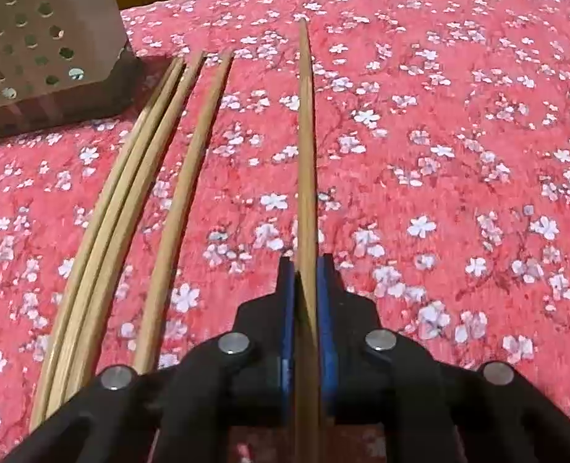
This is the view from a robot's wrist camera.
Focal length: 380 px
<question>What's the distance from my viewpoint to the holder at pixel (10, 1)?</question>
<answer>12.6 cm.</answer>
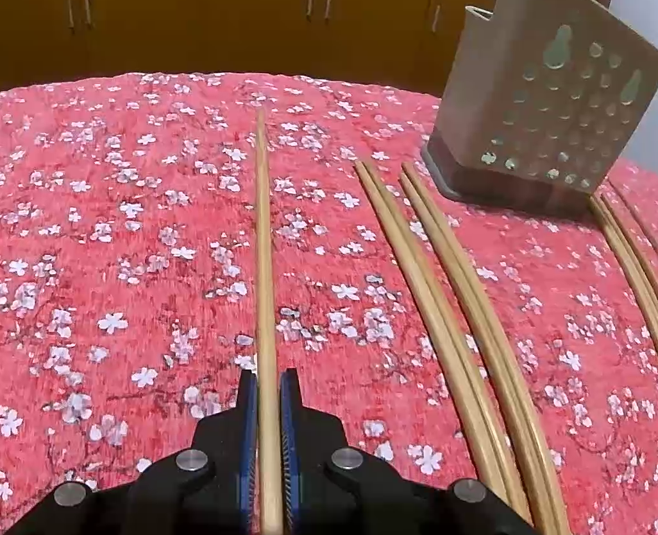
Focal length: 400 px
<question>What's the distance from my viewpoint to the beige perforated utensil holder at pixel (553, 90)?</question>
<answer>17.3 cm.</answer>
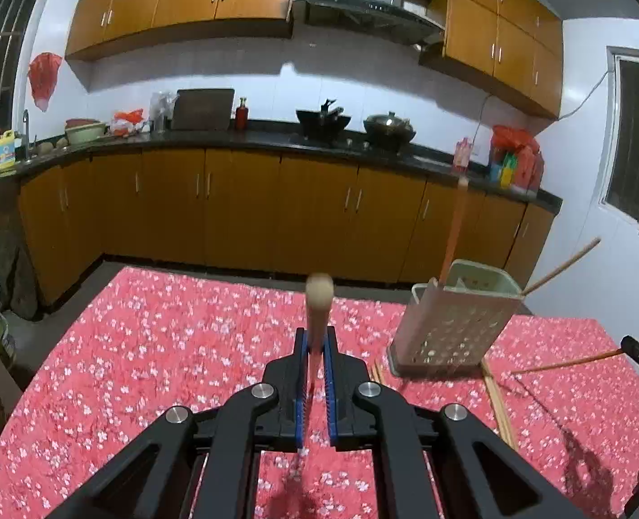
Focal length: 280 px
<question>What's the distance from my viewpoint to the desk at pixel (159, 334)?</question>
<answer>31.1 cm.</answer>
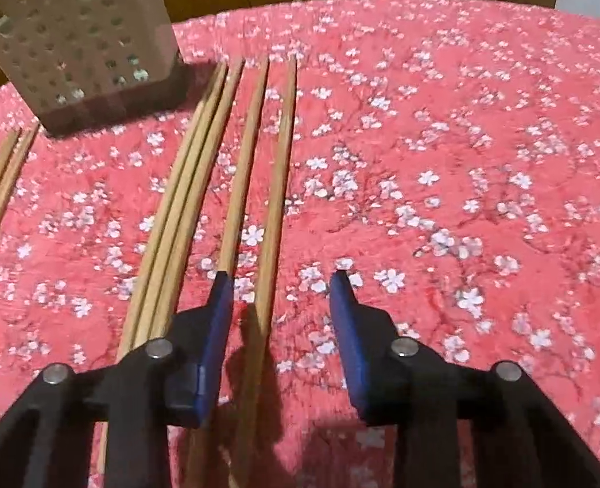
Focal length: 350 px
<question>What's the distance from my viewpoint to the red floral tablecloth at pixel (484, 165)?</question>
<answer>17.1 cm.</answer>
